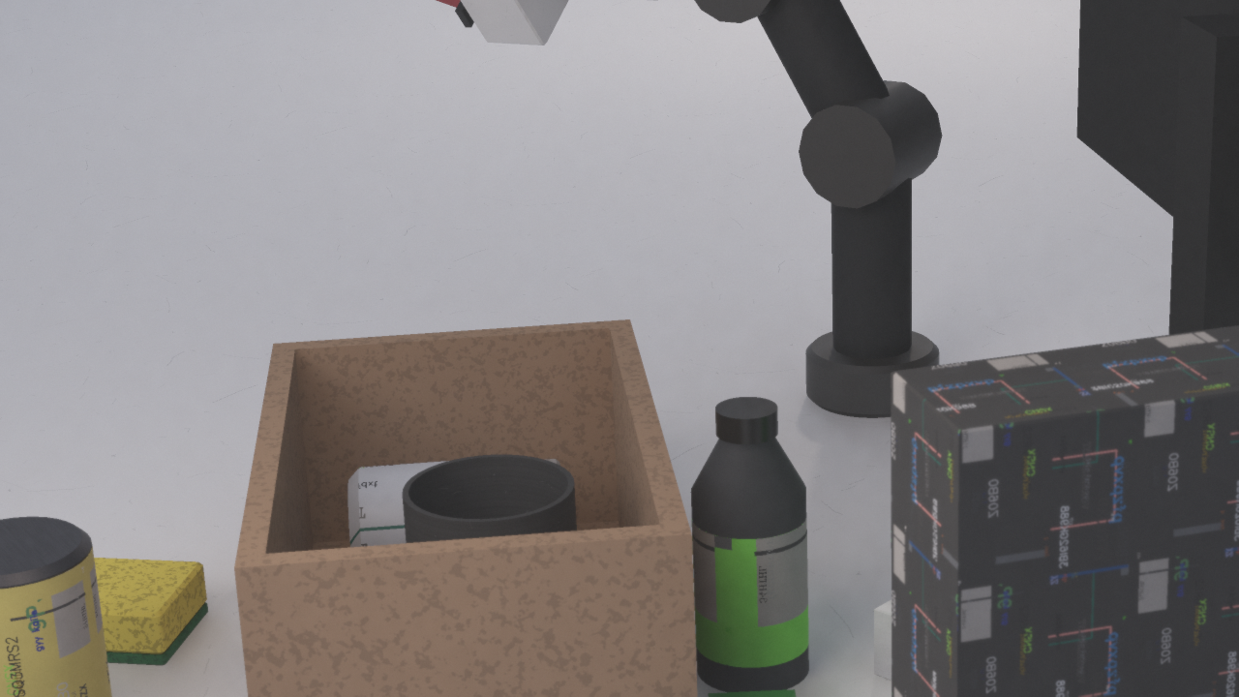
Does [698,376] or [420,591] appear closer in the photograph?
[420,591]

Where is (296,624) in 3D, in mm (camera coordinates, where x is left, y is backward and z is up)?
(142, -1005, -121)

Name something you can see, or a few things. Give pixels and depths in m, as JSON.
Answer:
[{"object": "bottle", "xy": [750, 556], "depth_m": 1.092}]

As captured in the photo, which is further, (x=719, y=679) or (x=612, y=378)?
(x=612, y=378)

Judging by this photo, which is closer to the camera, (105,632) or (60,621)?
(60,621)

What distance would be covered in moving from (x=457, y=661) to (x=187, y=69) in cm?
165.3

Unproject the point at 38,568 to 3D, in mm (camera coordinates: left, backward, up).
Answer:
(261, -1027, -99)

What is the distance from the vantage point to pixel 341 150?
217.5 centimetres

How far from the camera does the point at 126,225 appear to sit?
1.961 metres

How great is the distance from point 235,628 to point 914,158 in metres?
0.514

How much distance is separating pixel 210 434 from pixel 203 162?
0.723 meters

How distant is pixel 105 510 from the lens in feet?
4.492

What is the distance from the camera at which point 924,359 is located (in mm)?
1459

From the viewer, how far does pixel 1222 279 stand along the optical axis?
1.222m

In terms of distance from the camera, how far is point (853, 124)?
140.2 cm

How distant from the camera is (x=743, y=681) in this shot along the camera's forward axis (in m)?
1.115

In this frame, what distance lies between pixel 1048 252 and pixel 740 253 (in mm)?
239

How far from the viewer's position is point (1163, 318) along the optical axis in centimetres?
161.6
